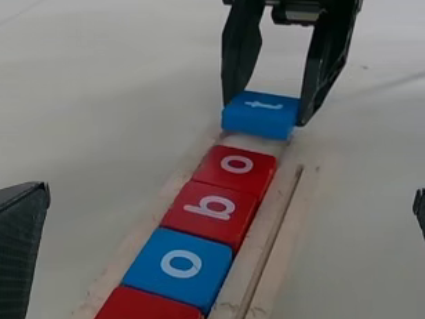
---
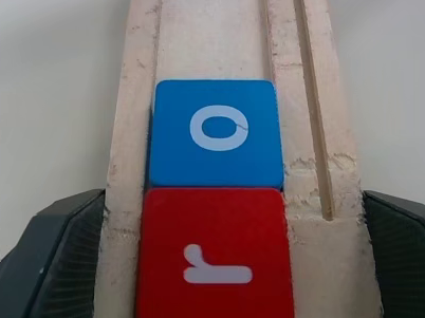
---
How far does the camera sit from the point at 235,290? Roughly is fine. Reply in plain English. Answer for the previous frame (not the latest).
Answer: The camera depth at the point at 235,290 is 19 cm.
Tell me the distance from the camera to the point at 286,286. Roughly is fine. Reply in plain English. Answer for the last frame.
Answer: From where the picture was taken, the point at 286,286 is about 8 cm away.
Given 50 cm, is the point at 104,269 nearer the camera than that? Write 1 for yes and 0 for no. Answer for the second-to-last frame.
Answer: 1
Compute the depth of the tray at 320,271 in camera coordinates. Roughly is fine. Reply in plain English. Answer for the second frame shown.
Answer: The distance between the lens and the tray at 320,271 is 9 cm.
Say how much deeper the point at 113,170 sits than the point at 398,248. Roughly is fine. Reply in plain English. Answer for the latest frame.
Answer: The point at 113,170 is more remote from the camera than the point at 398,248 by 2 cm.
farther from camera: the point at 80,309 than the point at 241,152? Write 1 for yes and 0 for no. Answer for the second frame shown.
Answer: 0
